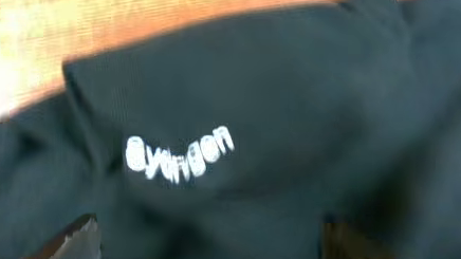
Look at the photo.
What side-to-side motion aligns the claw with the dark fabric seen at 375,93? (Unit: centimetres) right: 8cm
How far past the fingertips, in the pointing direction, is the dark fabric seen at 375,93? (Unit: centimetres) 9cm
